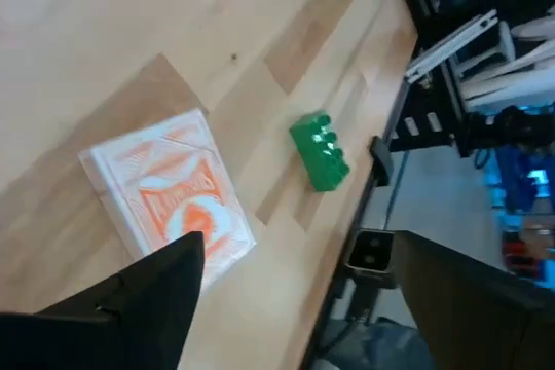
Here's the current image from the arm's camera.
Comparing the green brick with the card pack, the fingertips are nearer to the card pack.
